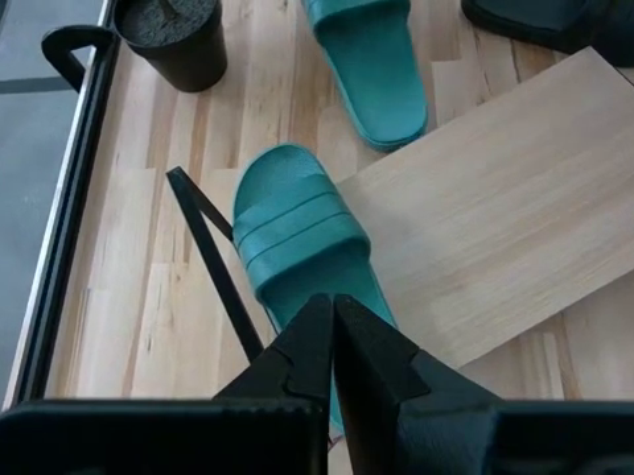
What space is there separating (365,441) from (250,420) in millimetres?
48

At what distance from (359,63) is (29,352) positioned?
0.464 metres

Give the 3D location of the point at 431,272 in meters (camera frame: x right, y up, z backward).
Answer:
(0.099, -0.030, -0.377)

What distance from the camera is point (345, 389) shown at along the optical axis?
87 millimetres

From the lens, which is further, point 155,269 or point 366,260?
point 155,269

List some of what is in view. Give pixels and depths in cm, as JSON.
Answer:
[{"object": "slide", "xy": [296, 244], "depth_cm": 32.9}]

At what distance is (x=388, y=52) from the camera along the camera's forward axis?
472mm

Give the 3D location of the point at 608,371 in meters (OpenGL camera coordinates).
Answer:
(0.250, -0.115, -0.374)

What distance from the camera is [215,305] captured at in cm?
43.4

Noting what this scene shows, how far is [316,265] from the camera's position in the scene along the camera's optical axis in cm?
32.7

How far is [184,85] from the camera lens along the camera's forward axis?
517mm

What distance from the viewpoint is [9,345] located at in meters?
1.369

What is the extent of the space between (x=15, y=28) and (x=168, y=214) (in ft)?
6.921

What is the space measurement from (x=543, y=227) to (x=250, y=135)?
12.64 inches

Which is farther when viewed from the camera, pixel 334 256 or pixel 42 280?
pixel 42 280

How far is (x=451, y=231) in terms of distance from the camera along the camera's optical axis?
38.8 cm

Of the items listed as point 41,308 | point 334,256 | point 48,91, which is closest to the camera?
point 334,256

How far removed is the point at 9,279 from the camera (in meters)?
1.455
